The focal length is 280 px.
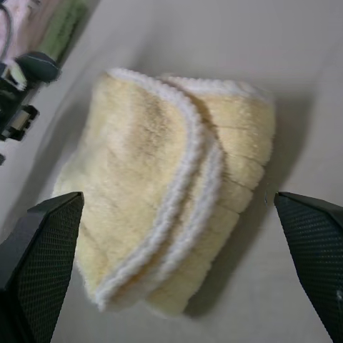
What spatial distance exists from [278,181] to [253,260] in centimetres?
3.7

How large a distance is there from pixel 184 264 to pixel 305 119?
8.8 centimetres

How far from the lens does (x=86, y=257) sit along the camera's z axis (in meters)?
0.168

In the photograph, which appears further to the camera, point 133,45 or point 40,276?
point 133,45

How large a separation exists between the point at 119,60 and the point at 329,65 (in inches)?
7.49

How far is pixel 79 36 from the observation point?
0.379 m

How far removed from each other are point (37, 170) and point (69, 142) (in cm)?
6.6

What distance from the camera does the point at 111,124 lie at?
216 mm

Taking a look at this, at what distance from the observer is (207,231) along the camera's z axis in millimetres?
132

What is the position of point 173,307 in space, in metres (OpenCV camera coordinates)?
(0.001, 0.066, 0.136)

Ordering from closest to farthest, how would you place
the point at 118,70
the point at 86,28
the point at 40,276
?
the point at 40,276, the point at 118,70, the point at 86,28

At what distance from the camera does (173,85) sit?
6.93 inches

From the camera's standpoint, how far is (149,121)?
17.8 cm

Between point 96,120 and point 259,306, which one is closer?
point 259,306

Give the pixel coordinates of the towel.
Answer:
[160,201]

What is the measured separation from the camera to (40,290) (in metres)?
0.063

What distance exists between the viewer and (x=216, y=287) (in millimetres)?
131

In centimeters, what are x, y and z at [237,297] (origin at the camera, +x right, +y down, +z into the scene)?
(2.9, 5.5, 12.6)
